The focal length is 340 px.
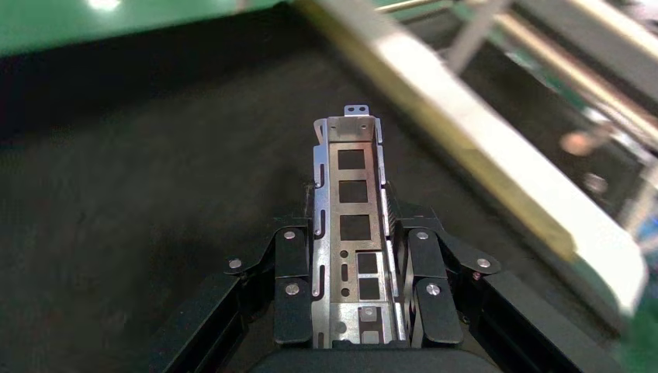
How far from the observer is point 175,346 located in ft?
0.255

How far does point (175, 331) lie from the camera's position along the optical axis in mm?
82

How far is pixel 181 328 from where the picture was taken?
0.083 metres
